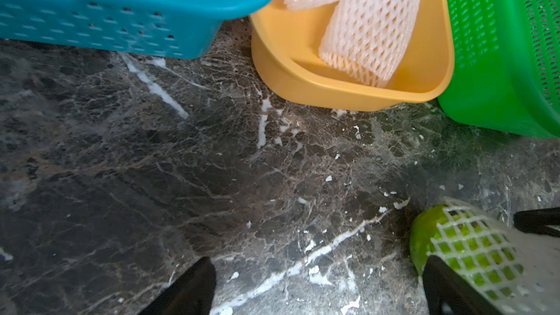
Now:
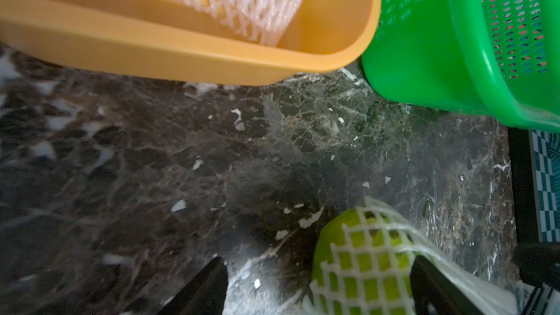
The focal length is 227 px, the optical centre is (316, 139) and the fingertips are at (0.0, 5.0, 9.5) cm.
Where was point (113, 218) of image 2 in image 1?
[302, 179]
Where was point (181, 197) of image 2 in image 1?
[330, 174]
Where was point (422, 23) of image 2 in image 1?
[485, 69]
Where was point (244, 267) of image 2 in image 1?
[361, 224]
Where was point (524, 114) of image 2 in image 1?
out of view
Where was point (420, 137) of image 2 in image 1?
[491, 156]
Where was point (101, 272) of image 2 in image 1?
[297, 205]
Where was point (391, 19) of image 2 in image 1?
[461, 65]
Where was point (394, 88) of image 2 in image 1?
[465, 114]
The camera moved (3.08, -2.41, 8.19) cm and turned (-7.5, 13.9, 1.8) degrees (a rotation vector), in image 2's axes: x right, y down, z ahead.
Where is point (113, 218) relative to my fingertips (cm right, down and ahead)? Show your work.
Match in image 1: (302, 179)
Lens distortion: small
Without the rotation = (302, 179) rotated by (7.5, -13.9, -1.8) degrees = (246, 151)
Parallax in x = 246 - 113 = 133 px
Pixels from centre = 246 - 316 = -70 px
Depth = (focal length * move right - pixels from centre * move ahead) / parallax = (227 * 3.08 - (-70) * 8.19) / 133 = (699.16 - (-573.3)) / 133 = 1272.46 / 133 = 9.6 cm
Right of the camera: about -8.6 cm
Down from the camera: about 3.1 cm
From the fingertips = (right, down, depth) - fingertips = (-8.6, 3.1, 9.6) - (0.0, 5.0, 9.5) = (-8.6, -1.9, 0.1) cm
Between the fingers? no
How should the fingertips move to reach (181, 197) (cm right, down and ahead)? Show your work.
Match in image 1: (330, 174)
Lens distortion: small
Without the rotation = (330, 174) rotated by (7.5, -13.9, -1.8) degrees = (275, 145)
Parallax in x = 275 - 181 = 94 px
Pixels from centre = 275 - 316 = -41 px
Depth = (focal length * move right - pixels from centre * move ahead) / parallax = (227 * 3.08 - (-41) * 8.19) / 94 = (699.16 - (-335.79)) / 94 = 1034.95 / 94 = 11.0 cm
Right of the camera = (x - centre x) * depth / focal length = (181 - 316) * 11.0 / 227 = -6.5 cm
Down from the camera = (y - centre y) * depth / focal length = (197 - 139) * 11.0 / 227 = 2.8 cm
From the fingertips = (right, down, depth) - fingertips = (-6.5, 2.8, 11.0) - (0.0, 5.0, 9.5) = (-6.5, -2.2, 1.5) cm
Between the fingers? no
